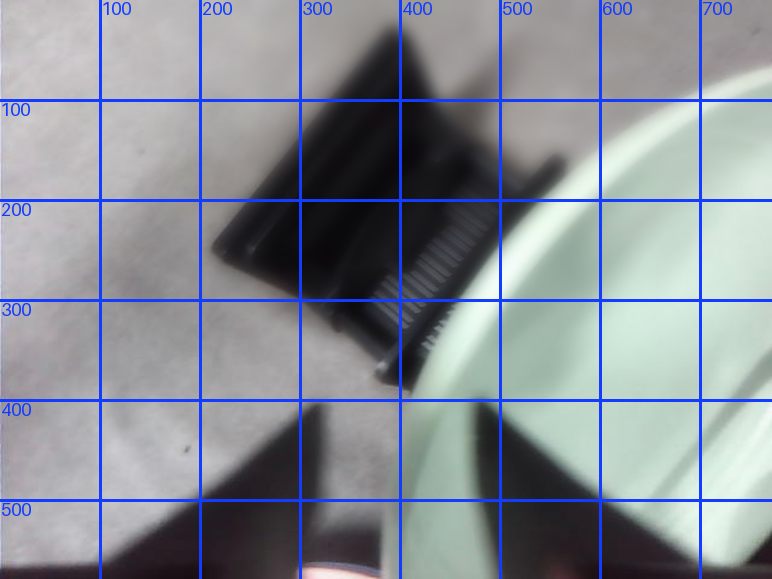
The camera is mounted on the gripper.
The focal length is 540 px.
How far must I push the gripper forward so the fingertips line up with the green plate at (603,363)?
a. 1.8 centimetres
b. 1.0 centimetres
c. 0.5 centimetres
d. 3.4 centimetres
d.
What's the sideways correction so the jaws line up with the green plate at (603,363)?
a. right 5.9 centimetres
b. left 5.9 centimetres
a.
